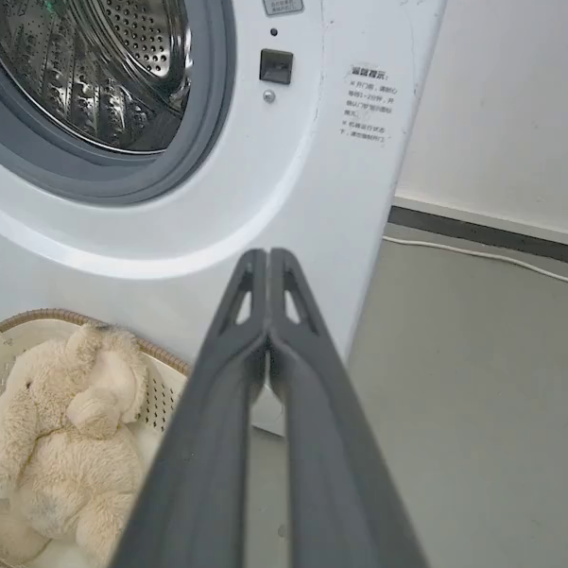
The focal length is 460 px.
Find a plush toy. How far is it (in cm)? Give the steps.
Pixel: (59, 474)
Opposite edges: (52, 538), (67, 339)
Apparent size = √((67 − 52)² + (538 − 339)²) = 200 px
Real size ≈ 19.6 cm
Depth = focal length × real size / apparent size = 460 × 19.6 / 200 = 45.1 cm
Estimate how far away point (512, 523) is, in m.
0.541
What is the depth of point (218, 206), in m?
0.412
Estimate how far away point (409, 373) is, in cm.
70.1
